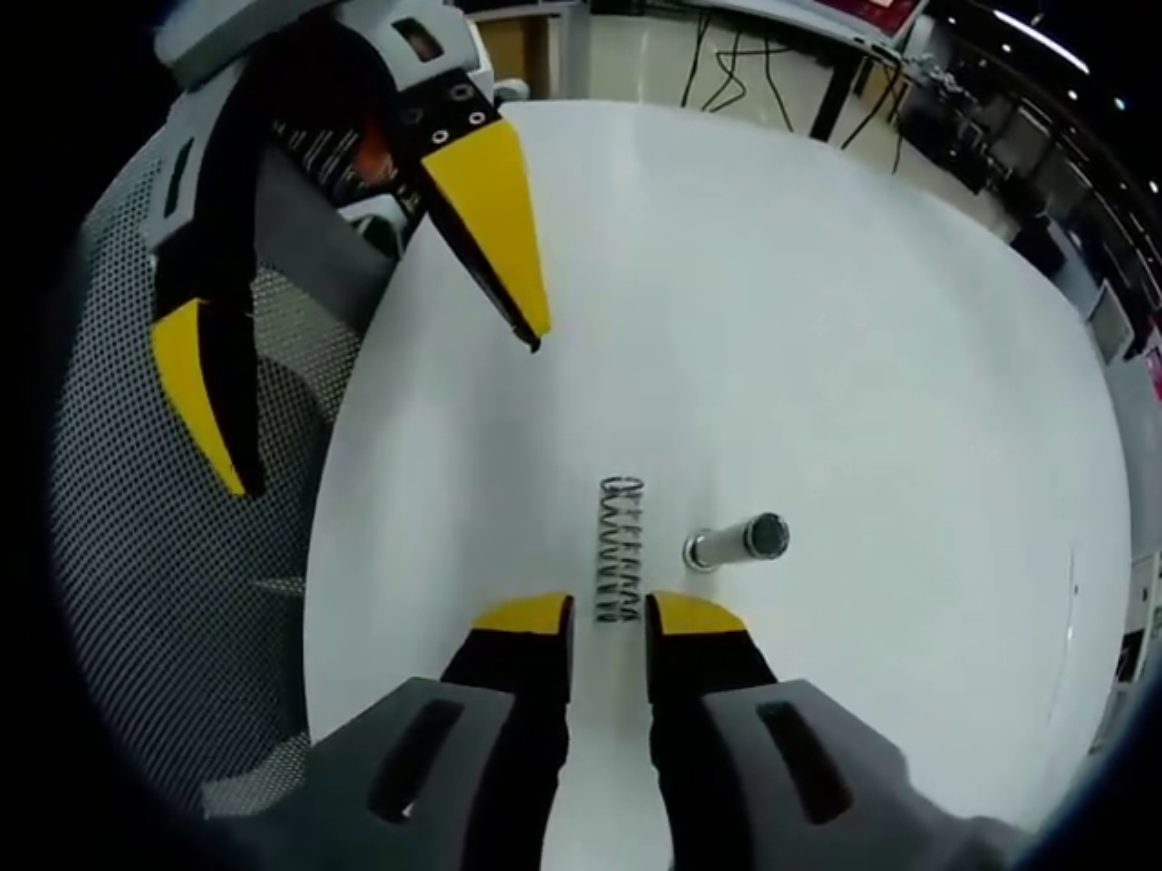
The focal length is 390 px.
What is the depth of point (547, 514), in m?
0.142
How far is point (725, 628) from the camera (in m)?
0.080
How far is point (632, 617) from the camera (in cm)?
12.6
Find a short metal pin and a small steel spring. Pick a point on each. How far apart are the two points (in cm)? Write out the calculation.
Short metal pin: pixel (738, 539), depth ≈ 8.7 cm
Small steel spring: pixel (621, 539), depth ≈ 13.5 cm
Gap in the image plane ≈ 2.8 cm
Depth gap = 13.5 - 8.7 = 4.8 cm
Total distance = sqrt(gap in the image plane^2 + depth gap^2) = sqrt(2.8^2 + 4.8^2) = 5.6 cm
